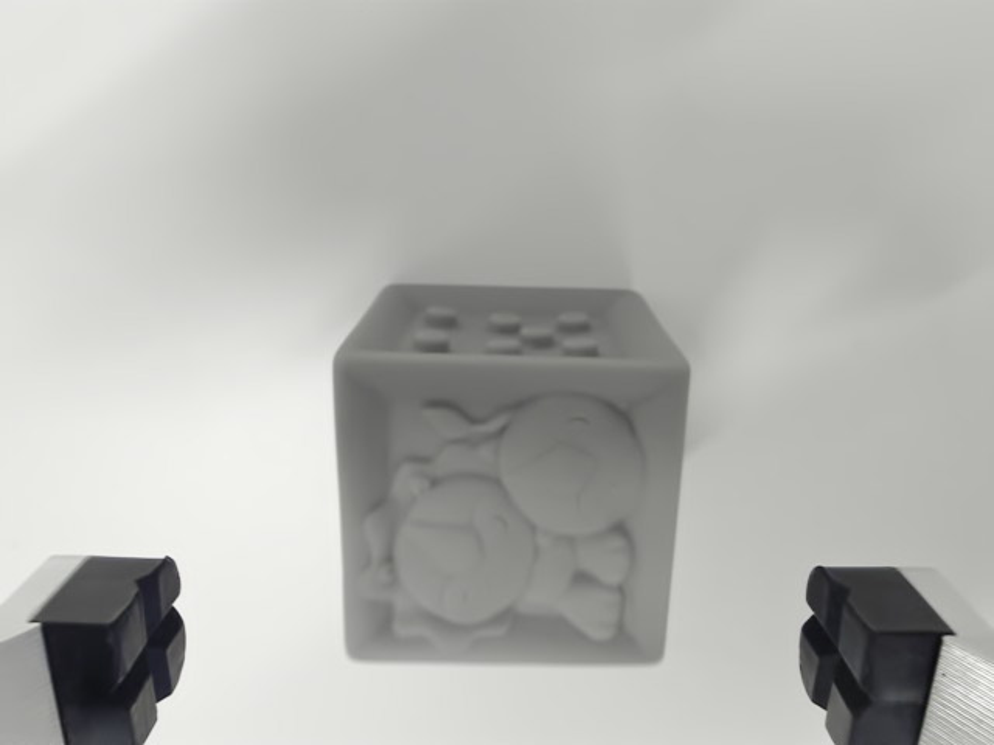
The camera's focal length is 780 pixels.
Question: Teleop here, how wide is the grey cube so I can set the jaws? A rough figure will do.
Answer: 5 centimeters

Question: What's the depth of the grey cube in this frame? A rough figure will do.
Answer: 12 centimeters

